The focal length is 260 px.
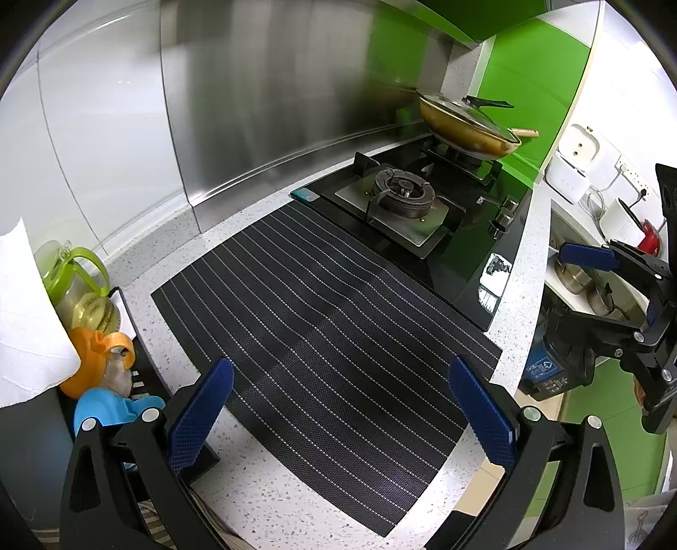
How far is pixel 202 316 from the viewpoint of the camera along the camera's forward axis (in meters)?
0.30

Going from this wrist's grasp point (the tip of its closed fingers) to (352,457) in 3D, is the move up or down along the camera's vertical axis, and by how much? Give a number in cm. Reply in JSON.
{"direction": "down", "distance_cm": 14.4}

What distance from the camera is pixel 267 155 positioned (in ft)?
1.32

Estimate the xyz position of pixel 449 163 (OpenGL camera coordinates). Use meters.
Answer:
(0.308, 0.349, -0.638)

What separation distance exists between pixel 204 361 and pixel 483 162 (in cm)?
91.6

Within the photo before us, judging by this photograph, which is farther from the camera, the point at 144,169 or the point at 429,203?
the point at 429,203

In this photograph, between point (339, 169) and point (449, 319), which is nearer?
point (449, 319)

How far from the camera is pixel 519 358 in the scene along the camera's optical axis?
321 mm

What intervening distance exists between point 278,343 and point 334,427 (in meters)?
0.12

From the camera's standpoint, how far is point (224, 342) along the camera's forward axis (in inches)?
11.29

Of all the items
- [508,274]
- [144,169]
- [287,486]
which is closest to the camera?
[287,486]

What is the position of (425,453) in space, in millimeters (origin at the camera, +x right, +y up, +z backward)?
(95, -187, -238)

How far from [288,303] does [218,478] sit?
0.764 ft

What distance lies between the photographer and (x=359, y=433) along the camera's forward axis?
248 mm

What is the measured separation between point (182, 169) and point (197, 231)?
11.2 centimetres

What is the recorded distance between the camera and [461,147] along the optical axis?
1.826ft

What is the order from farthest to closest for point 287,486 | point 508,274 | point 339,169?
point 339,169 → point 508,274 → point 287,486

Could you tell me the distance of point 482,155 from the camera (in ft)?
1.79

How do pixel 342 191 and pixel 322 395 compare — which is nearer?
pixel 322 395

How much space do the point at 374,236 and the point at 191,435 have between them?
389 millimetres

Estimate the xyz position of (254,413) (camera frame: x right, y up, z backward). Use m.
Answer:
(-0.092, -0.136, -0.245)

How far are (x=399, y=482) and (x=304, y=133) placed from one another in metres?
0.56

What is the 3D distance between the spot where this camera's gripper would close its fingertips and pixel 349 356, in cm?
17.5

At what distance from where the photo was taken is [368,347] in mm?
308

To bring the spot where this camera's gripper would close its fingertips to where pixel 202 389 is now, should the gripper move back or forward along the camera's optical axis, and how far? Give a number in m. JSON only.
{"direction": "back", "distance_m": 0.051}

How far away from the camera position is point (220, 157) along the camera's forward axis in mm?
335

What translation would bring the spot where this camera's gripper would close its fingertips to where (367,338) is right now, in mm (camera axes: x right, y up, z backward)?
(33, -29, -186)
